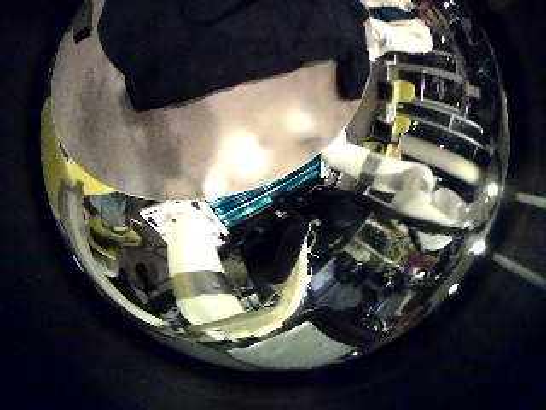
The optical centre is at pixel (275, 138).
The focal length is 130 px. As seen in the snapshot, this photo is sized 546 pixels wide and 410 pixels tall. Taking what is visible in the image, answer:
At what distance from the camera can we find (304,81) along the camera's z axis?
19.6 cm

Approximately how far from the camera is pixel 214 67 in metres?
0.116

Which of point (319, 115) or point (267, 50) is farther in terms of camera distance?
point (319, 115)

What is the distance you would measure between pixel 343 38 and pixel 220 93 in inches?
10.55

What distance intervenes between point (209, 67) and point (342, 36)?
263mm

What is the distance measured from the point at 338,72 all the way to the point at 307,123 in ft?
0.446

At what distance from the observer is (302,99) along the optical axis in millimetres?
205

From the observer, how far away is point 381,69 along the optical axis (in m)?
2.153

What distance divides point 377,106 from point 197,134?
339.0 centimetres

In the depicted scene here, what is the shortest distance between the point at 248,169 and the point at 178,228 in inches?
7.52

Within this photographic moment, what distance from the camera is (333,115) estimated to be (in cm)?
26.4

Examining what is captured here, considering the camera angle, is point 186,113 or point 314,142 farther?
point 314,142

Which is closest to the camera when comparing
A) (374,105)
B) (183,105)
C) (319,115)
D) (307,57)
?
(183,105)

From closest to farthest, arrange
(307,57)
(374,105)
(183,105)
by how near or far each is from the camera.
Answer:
(183,105) < (307,57) < (374,105)

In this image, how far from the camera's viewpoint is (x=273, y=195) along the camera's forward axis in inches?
12.60

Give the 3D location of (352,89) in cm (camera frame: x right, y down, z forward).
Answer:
(16.3, -10.2, 23.7)

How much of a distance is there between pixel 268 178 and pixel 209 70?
17.8cm

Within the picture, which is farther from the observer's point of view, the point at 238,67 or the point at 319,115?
the point at 319,115

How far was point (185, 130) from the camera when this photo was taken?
12.5cm

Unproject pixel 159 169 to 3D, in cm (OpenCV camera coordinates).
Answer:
(-13.6, 3.7, 11.6)

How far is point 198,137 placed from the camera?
0.136 m

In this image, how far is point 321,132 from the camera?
0.836ft

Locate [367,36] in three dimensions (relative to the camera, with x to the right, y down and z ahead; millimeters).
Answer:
(303, -332, 286)
